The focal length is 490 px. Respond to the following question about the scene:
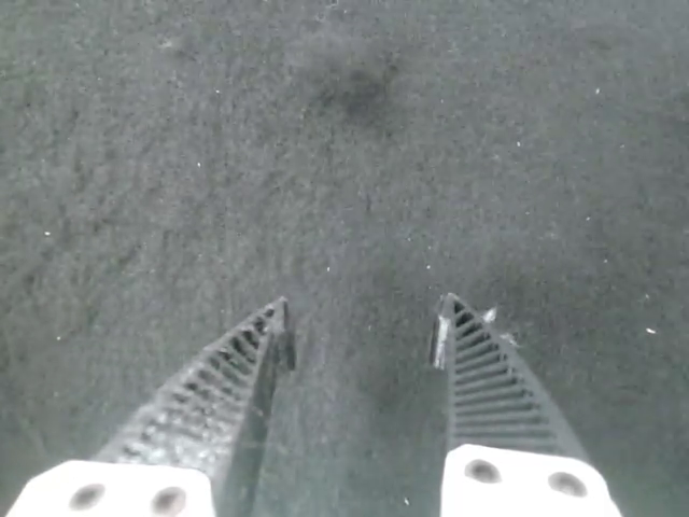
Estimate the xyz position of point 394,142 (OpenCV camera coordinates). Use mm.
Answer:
(19, -37, 166)

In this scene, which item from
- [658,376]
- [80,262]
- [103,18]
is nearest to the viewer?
[658,376]

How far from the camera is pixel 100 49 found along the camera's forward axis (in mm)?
185

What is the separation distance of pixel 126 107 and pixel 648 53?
0.183 meters

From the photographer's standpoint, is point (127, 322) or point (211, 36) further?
point (211, 36)

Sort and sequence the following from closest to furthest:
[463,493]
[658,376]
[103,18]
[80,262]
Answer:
[463,493]
[658,376]
[80,262]
[103,18]

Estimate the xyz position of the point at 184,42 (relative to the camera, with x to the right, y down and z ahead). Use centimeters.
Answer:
(-5.7, -7.8, 18.3)

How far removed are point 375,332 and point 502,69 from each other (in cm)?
10.0

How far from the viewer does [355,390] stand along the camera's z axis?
0.490 feet

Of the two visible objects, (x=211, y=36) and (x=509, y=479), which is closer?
(x=509, y=479)

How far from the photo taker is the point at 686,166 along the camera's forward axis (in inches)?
6.14

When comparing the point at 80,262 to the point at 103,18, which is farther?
the point at 103,18

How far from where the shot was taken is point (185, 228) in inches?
6.53

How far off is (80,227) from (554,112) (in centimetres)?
16.6

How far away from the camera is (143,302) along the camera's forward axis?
6.35 inches

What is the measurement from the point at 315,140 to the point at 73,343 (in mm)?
104

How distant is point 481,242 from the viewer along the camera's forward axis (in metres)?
0.156

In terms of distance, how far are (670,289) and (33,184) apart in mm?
213

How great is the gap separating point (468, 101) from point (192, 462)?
14.0cm

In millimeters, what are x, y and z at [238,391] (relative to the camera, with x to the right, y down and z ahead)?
(-20, 27, 96)

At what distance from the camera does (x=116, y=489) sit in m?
0.073

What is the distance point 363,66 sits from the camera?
173mm

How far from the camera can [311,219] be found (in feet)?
0.532
